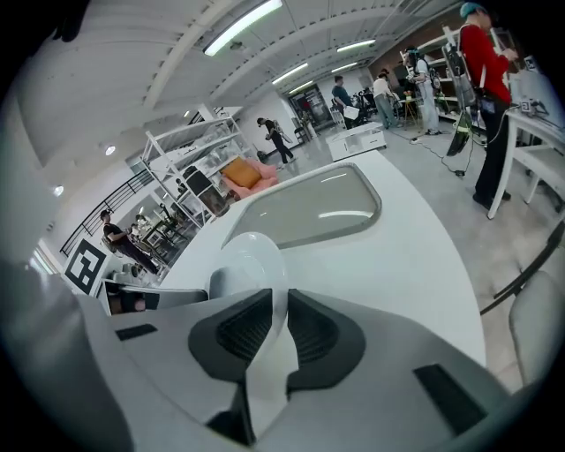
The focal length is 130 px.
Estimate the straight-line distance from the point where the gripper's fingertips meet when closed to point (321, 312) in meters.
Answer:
0.05

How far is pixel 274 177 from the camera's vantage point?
178.0cm

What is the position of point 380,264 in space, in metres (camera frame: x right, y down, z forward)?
(0.113, 0.047, 0.130)

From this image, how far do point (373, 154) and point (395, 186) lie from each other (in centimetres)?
17.8

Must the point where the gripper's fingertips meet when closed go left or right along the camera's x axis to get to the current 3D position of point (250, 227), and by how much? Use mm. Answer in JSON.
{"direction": "left", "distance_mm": 79}

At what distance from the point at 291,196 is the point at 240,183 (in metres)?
1.74

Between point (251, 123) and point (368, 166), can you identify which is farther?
point (251, 123)

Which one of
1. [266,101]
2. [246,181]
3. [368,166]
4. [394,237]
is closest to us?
[394,237]

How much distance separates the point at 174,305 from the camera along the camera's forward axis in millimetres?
126

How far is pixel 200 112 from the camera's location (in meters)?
2.46

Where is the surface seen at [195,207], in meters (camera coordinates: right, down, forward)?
(-1.431, -0.270, 1.971)

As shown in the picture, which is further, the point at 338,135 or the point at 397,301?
the point at 338,135

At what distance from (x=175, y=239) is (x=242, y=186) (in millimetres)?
3408

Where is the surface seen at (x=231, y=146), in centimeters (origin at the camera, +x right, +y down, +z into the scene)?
(-100.0, -151.4, 234.3)

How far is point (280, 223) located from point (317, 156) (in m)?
3.42

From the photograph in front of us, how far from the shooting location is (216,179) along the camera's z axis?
2.08m

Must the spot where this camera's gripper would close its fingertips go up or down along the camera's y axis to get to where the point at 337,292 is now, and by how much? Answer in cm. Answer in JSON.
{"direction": "down", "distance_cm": 2.6}

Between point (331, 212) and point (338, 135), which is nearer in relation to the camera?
point (331, 212)

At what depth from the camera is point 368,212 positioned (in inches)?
7.36

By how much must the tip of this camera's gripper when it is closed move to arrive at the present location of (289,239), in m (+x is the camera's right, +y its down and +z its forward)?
(0.019, -0.024, 0.132)

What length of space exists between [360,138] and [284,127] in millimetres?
4567

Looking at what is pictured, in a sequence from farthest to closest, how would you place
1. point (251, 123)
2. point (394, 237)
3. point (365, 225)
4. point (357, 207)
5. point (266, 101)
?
point (251, 123) → point (266, 101) → point (357, 207) → point (365, 225) → point (394, 237)

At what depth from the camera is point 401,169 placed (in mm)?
1267

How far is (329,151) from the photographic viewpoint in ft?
9.69

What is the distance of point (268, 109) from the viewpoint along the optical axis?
4.71m

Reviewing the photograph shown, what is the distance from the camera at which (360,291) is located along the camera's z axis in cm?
12.2

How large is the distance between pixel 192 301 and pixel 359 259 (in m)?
0.22
